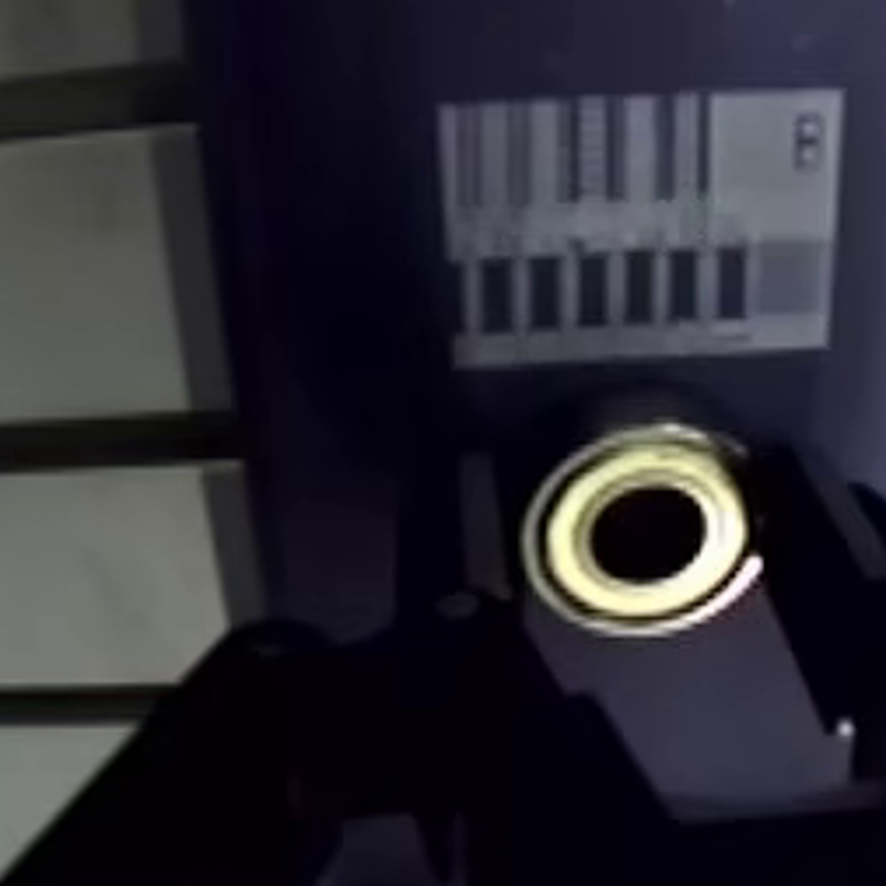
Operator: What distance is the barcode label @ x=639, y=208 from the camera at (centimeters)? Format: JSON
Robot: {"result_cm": 16.4}
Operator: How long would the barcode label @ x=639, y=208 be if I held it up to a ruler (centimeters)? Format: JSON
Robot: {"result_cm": 5.0}
